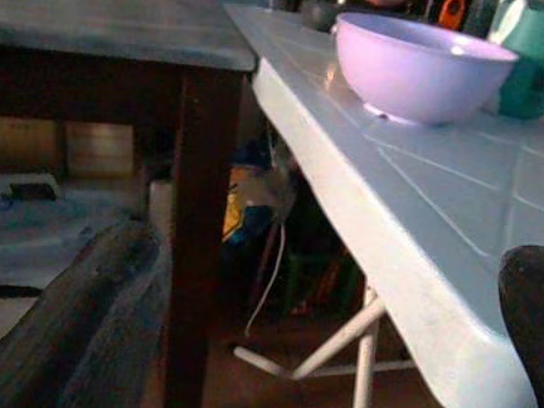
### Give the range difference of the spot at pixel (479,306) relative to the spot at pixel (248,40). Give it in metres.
-0.372 m

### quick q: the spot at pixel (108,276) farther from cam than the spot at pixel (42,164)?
no

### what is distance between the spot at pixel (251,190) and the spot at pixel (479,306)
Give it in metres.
0.721 m

